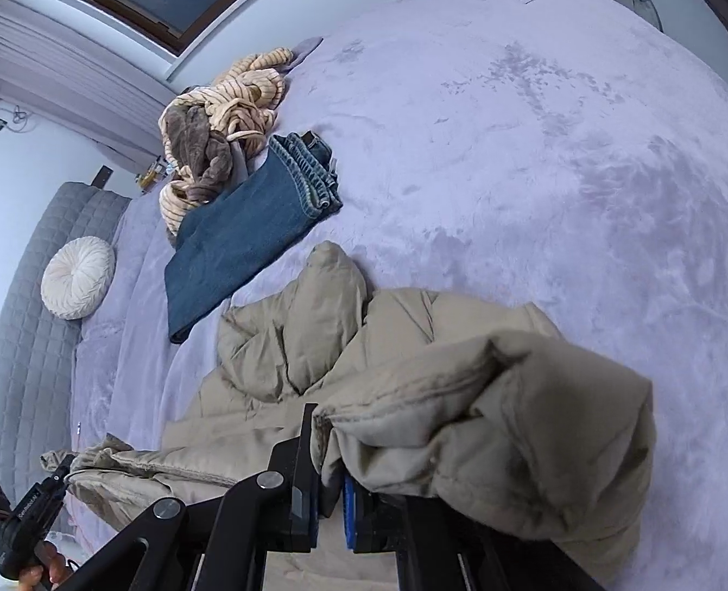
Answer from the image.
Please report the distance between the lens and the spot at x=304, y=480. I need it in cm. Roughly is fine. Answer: 7 centimeters
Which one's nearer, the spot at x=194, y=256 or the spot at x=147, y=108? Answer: the spot at x=194, y=256
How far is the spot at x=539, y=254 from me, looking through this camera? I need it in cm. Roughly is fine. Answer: 28 centimeters
